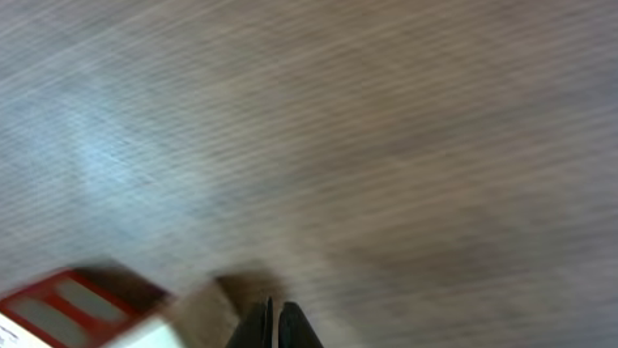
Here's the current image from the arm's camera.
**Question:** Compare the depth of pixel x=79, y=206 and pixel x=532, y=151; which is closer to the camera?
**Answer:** pixel x=532, y=151

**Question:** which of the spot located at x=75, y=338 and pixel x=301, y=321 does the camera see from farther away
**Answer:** the spot located at x=75, y=338

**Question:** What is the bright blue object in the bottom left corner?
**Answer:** It's red and white, not blue.

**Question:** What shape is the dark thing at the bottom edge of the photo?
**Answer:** Narrow, pointed prongs

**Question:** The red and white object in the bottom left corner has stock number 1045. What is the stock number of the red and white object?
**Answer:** Stock number 1045

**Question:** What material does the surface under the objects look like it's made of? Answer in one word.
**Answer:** Wood

